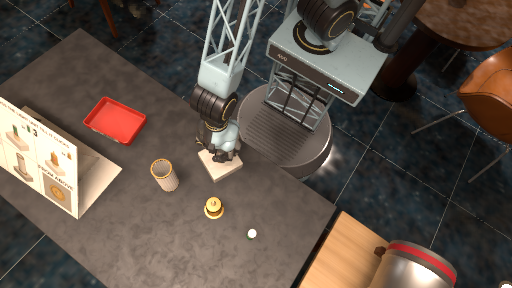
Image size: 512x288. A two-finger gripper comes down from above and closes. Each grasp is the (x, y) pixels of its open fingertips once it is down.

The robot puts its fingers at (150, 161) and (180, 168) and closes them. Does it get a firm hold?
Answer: Yes

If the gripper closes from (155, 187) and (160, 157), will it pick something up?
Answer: Yes

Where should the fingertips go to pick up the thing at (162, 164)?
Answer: [[151, 179], [175, 165]]

